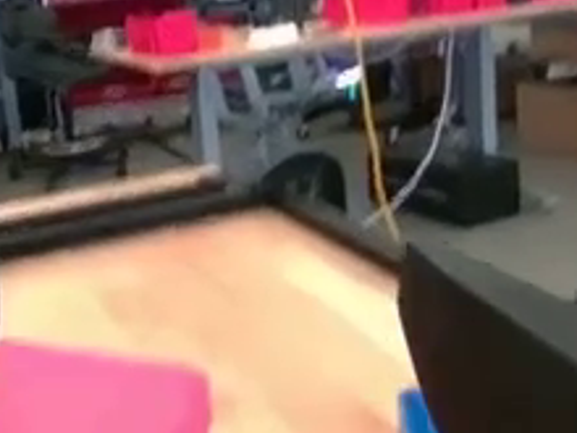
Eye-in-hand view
From this vantage point, how far off is point (567, 90) in feet? -> Somewhere near 12.7 ft.
Depth-wise, which is further back, point (69, 216) or point (460, 240)? -> I think point (460, 240).
what's the real distance point (51, 268) to point (525, 98)
Measure in feet. -> approx 11.7 ft
What is the Euclidean distance between point (567, 90) and point (410, 200) in feet? -> Close to 3.1 ft.
Estimate the true distance between point (460, 240) and point (69, 216). Measure in feet. -> I get 8.2 ft.
